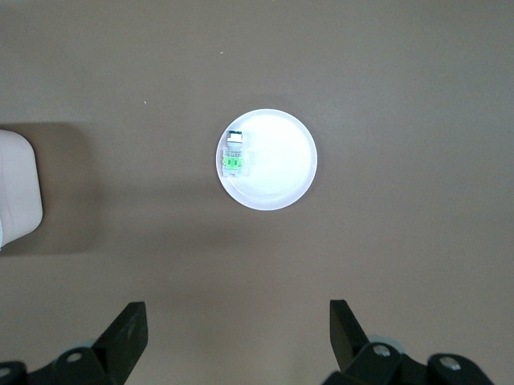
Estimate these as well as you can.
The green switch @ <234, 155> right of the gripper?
nope
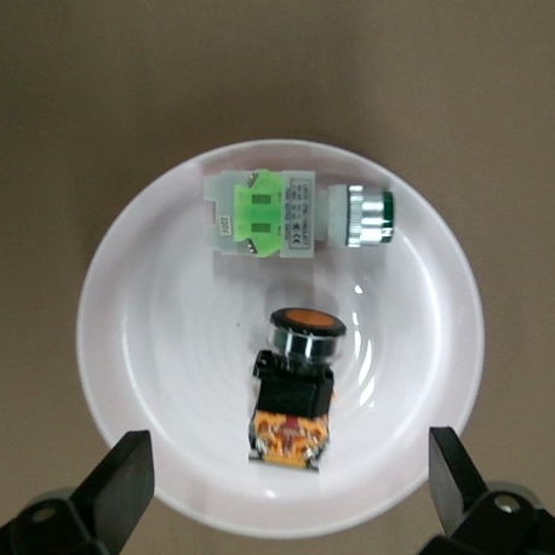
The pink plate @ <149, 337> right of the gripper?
nope
